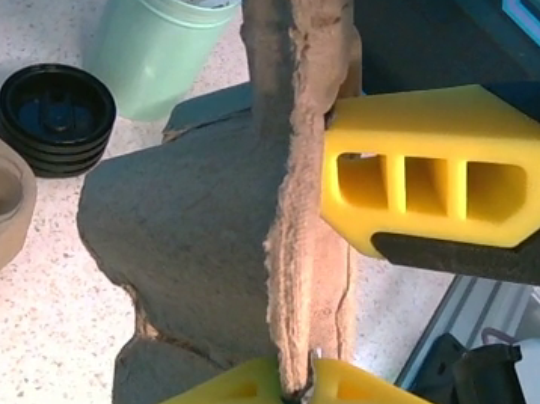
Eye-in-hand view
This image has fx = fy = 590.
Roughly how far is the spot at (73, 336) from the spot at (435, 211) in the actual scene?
roughly 40.7 cm
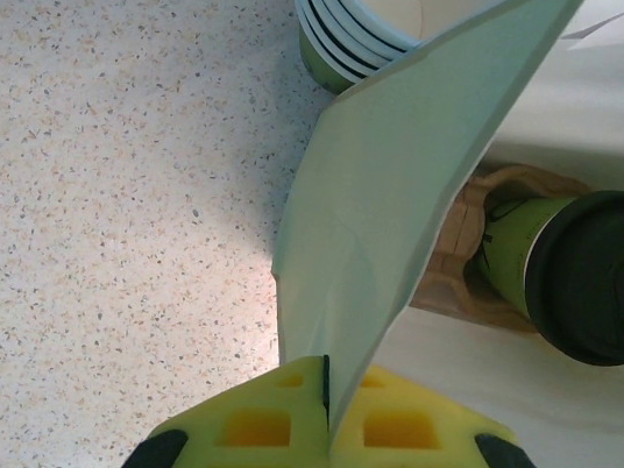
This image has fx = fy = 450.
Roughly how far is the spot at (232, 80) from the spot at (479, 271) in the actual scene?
roughly 20.5 cm
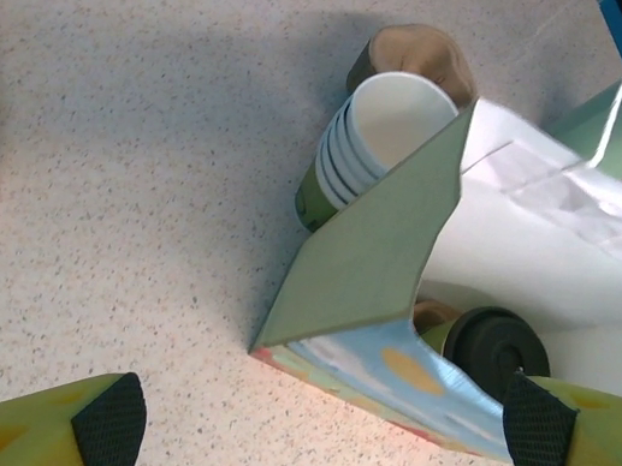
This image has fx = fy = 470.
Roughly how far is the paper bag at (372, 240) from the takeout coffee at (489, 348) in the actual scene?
roughly 15.4 cm
